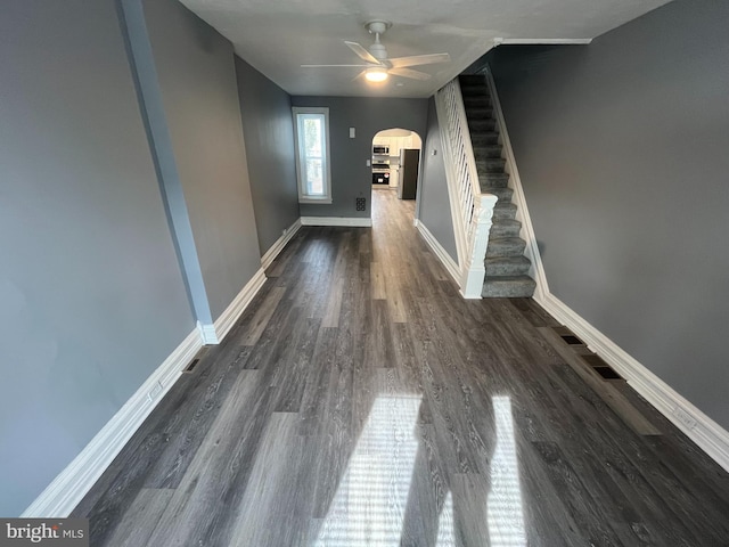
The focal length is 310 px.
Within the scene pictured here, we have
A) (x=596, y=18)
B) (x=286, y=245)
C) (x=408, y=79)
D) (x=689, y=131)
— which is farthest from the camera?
(x=286, y=245)

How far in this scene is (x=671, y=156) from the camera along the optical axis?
5.98ft

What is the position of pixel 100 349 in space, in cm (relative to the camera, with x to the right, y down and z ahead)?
(-128, 37, 149)

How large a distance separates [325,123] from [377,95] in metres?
1.04

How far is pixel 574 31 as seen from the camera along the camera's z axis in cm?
224

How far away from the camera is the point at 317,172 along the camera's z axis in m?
5.82

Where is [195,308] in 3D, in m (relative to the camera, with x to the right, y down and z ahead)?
(-1.29, 0.27, 2.33)

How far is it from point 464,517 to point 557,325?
2.05 meters

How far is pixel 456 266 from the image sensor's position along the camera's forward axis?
3.73 m

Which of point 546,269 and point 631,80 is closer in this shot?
point 631,80

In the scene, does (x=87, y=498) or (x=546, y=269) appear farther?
(x=546, y=269)

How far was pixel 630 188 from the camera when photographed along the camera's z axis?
212cm

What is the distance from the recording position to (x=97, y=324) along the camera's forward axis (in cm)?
146

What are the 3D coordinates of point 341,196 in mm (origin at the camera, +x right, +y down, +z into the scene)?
(-452, -1489, 5914)

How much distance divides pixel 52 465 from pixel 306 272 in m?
2.77

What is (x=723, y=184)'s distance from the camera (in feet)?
5.16

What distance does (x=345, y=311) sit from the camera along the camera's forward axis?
2.96 meters

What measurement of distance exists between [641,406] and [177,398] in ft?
9.56

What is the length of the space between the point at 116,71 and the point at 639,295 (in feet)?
11.1

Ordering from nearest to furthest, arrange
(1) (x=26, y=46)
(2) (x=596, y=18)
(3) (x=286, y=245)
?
(1) (x=26, y=46) < (2) (x=596, y=18) < (3) (x=286, y=245)

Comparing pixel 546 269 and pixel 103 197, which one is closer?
pixel 103 197

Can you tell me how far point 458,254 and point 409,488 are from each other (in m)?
2.67

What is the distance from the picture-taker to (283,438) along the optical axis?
65.8 inches
